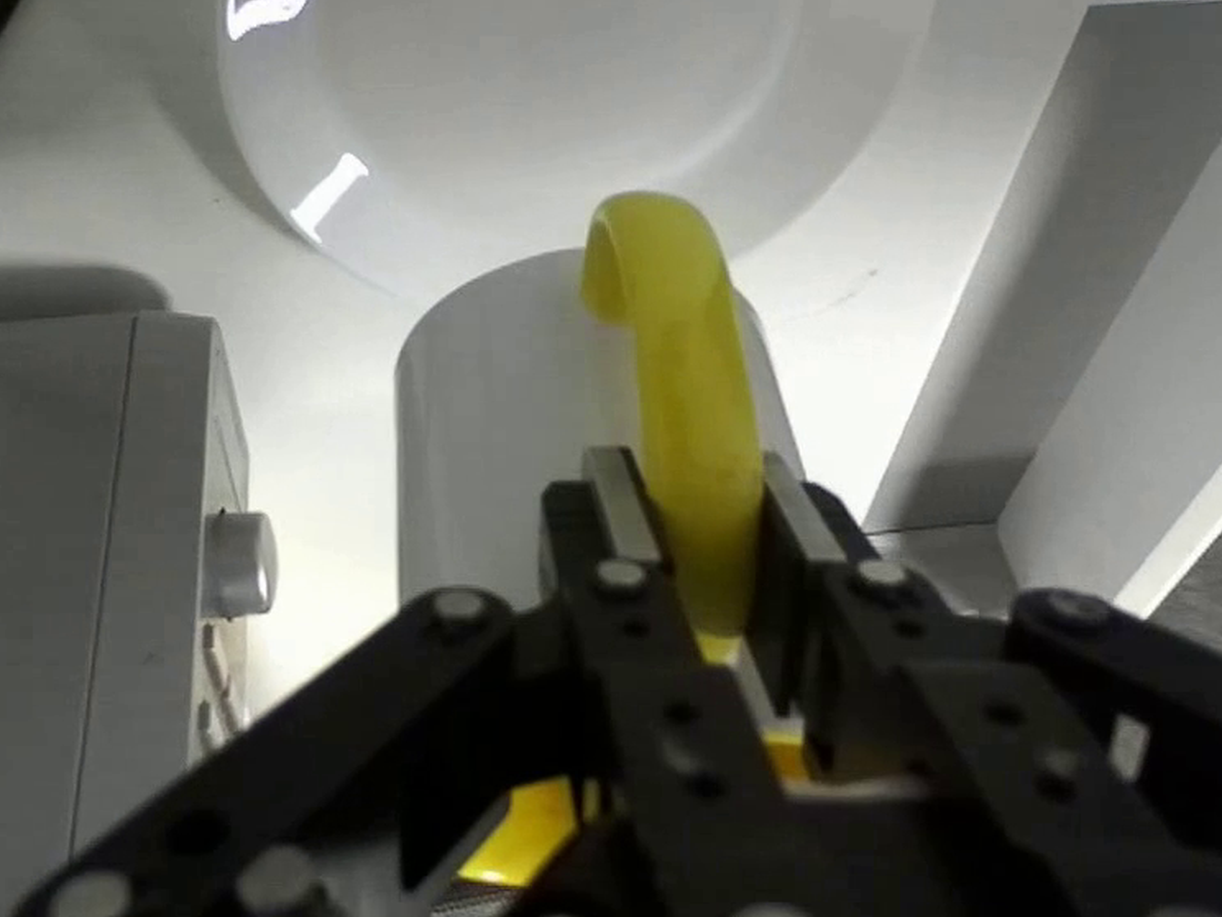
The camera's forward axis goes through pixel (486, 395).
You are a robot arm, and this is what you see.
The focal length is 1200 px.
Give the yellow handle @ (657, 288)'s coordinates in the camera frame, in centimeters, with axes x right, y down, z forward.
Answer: [2.5, -1.5, 17.0]
